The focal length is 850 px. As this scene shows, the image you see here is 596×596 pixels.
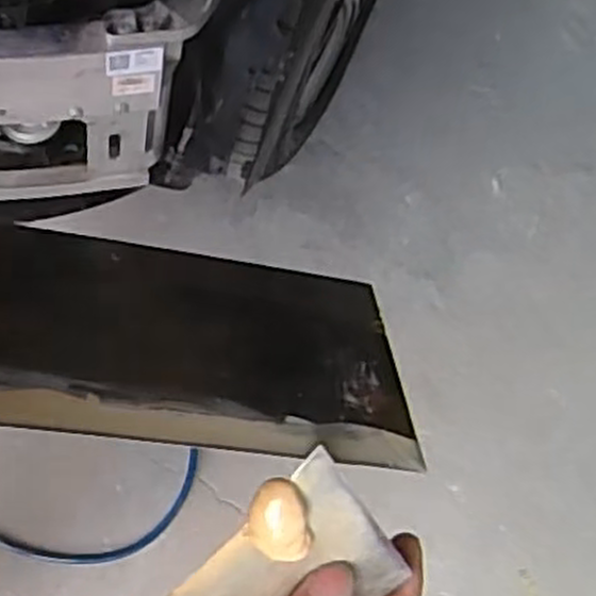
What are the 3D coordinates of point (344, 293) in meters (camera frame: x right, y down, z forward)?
(0.018, 0.000, 0.387)

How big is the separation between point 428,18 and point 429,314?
0.63 m

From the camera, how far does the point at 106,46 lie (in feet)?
2.95

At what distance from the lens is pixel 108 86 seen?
3.094 feet

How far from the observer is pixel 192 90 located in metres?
1.08

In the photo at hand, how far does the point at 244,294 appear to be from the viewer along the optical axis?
1.169 ft

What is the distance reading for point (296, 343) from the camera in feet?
1.15

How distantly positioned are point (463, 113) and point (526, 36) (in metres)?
0.22

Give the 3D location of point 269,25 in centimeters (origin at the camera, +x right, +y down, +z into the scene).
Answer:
(-4.1, -30.6, 104.0)

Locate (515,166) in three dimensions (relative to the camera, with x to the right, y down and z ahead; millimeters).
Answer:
(369, -220, 1661)

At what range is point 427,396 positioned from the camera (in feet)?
4.59

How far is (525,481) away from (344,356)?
3.701 ft

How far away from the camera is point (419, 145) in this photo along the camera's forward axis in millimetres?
1660

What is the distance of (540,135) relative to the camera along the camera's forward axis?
1693 millimetres

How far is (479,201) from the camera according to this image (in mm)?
1622

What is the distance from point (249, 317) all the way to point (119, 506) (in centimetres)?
98.2
